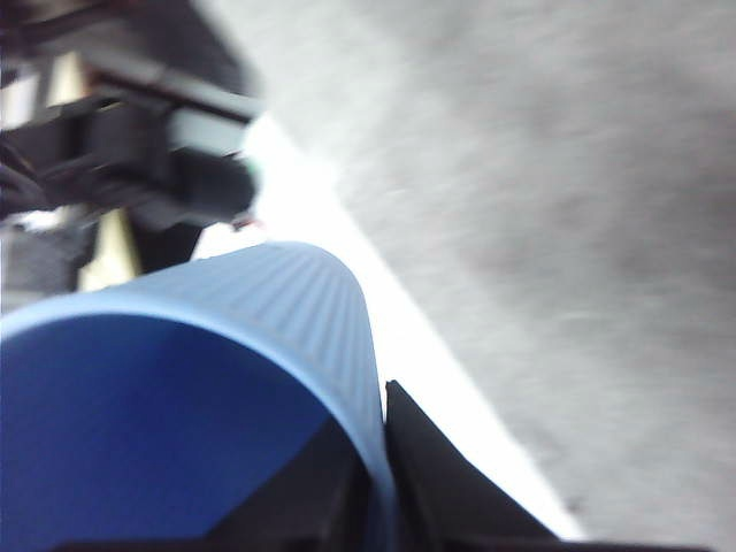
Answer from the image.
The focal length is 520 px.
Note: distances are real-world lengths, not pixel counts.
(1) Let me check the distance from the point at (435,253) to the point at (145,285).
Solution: About 21.9 centimetres
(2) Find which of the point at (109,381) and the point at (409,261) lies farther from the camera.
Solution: The point at (409,261)
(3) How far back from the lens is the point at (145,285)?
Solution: About 8.0 centimetres
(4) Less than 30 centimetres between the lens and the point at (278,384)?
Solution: Yes
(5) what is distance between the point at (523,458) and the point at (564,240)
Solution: About 10.0 centimetres
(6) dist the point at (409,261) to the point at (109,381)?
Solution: About 19.9 centimetres
